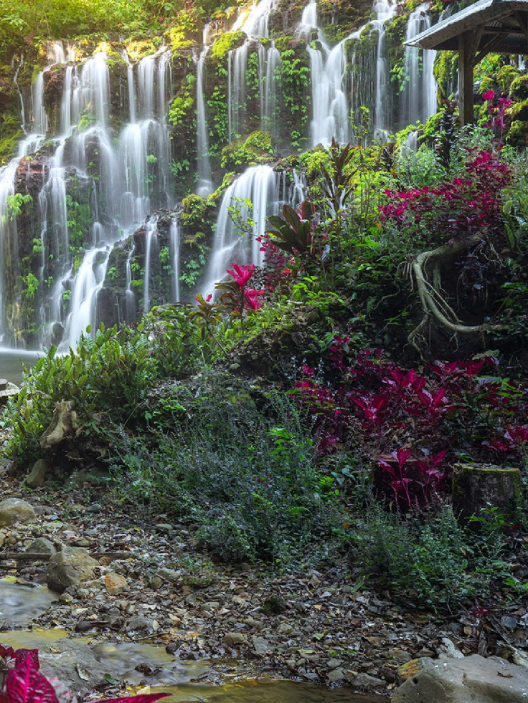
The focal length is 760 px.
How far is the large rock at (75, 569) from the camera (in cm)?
424.2
